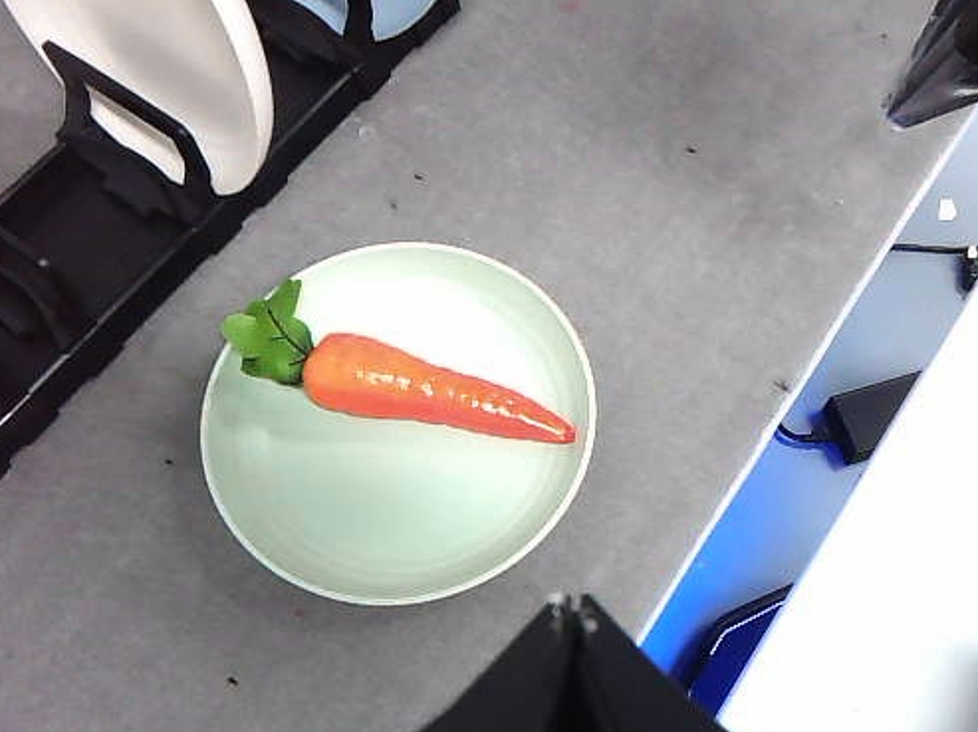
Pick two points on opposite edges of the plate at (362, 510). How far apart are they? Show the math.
Physical size ~ 19.6 cm
Edges: (268, 566), (534, 285)
Size in the image = sqrt((534 - 268)**2 + (566 - 285)**2) = 387 px
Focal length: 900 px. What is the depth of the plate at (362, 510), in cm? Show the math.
Depth = focal length * physical size / size in the image = 900 * 19.6 / 387 = 45.6 cm
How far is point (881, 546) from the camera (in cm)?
45.8
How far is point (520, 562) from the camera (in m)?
0.459
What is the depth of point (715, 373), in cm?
49.5
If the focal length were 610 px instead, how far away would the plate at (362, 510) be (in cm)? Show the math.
Depth = focal length * physical size / size in the image = 610 * 19.6 / 387 = 30.9 cm
